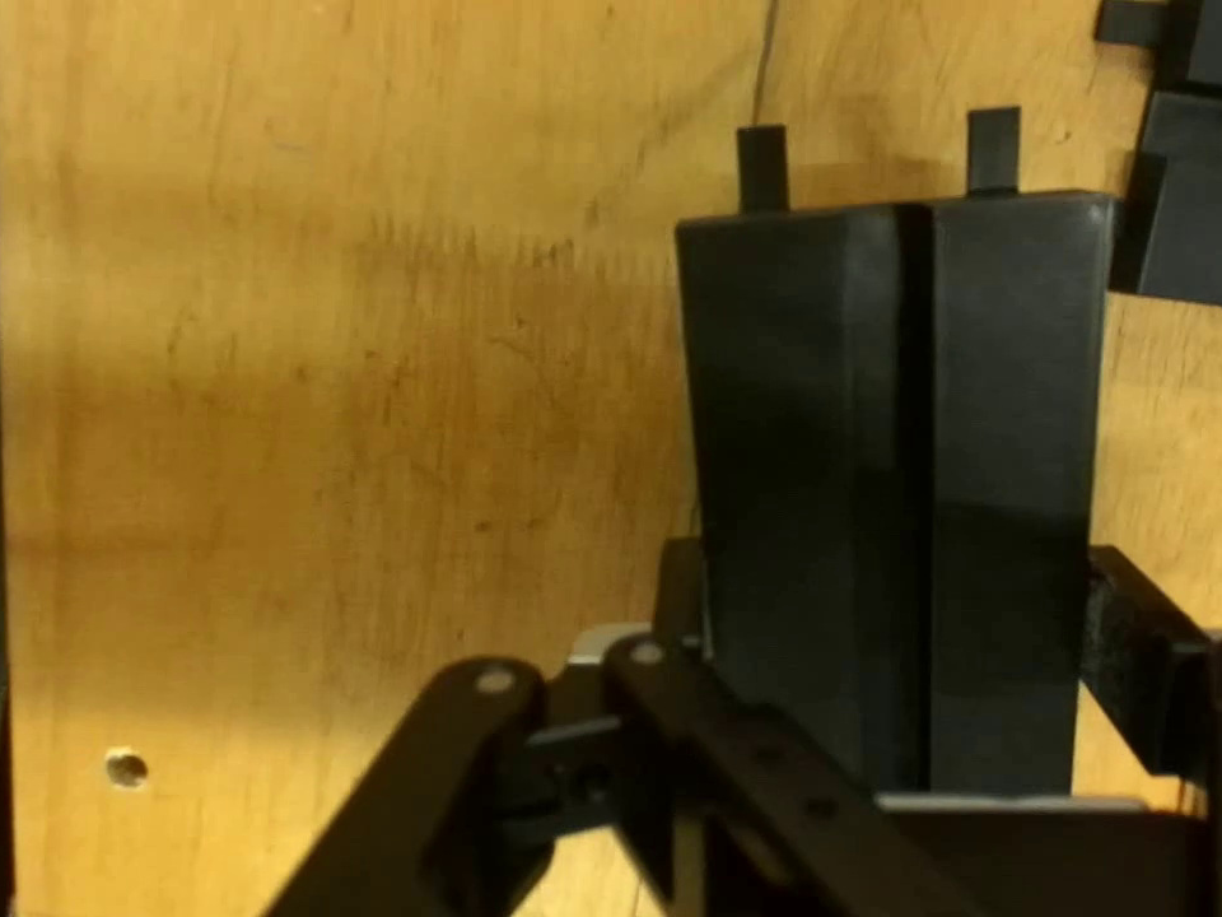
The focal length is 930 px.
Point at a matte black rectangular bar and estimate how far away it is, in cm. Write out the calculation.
Position in the image: (1025, 246)
Edge pixels: (933, 491), (1089, 493)
Apparent size = sqrt((1089 - 933)^2 + (493 - 491)^2) = 156 px
Physical size: about 2.5 cm
Depth = focal length * physical size / apparent size = 930 * 2.5 / 156 = 14.9 cm
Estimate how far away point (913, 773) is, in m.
0.172
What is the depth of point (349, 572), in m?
0.201
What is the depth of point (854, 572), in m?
0.159
